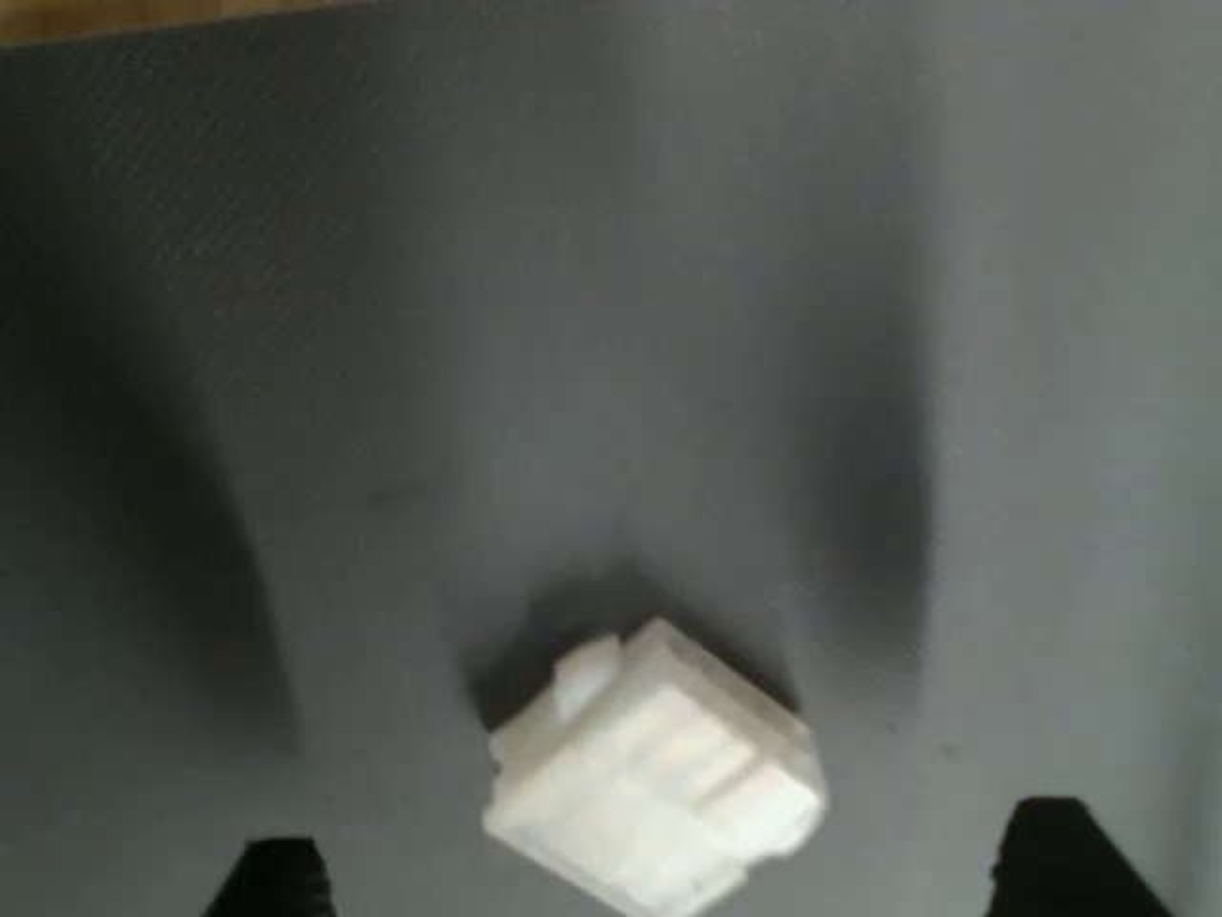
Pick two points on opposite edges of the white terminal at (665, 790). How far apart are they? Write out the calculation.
Actual size: about 2.8 cm
Edge pixels: (537, 697), (762, 862)
Size in the image = sqrt((762 - 537)^2 + (862 - 697)^2) = 279 px
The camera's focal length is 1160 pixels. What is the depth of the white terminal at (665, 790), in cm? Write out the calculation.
Depth = focal length * actual size / size in the image = 1160 * 2.8 / 279 = 11.6 cm
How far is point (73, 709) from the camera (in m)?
0.12
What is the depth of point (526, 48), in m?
0.09
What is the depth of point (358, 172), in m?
0.09
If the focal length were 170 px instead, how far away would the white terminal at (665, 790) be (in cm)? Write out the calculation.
Depth = focal length * actual size / size in the image = 170 * 2.8 / 279 = 1.7 cm
